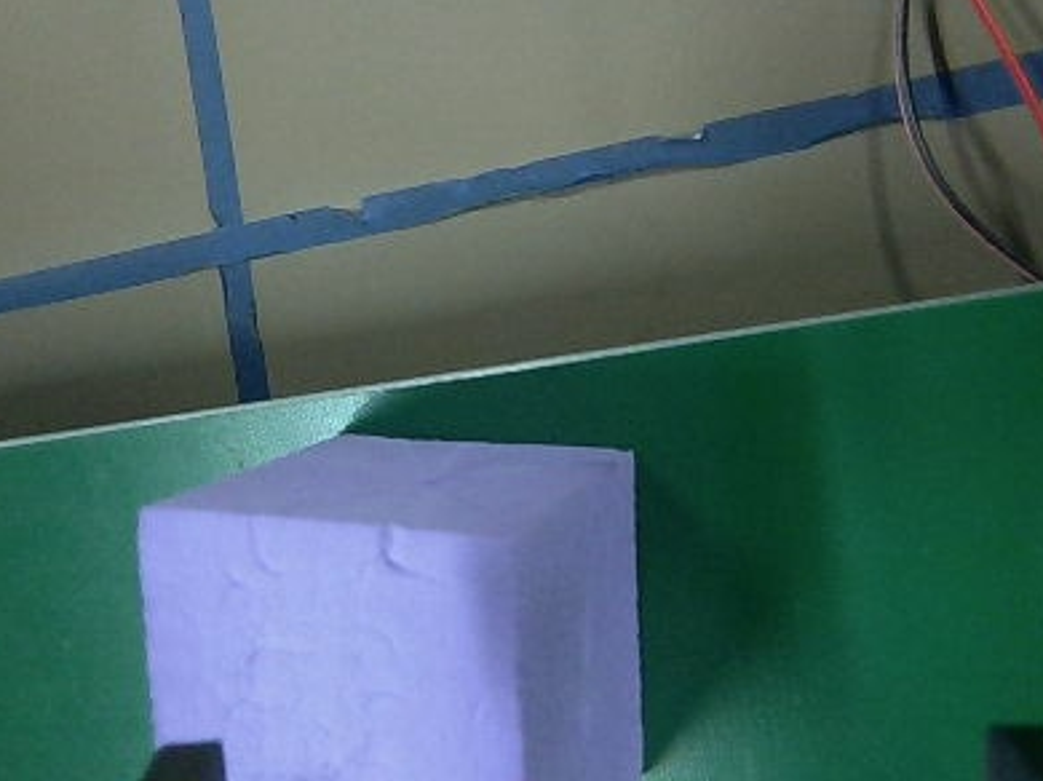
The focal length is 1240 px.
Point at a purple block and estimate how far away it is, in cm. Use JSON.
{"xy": [397, 621], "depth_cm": 18.2}
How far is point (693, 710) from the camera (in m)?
0.216
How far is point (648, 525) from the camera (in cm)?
21.8
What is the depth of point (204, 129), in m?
0.341
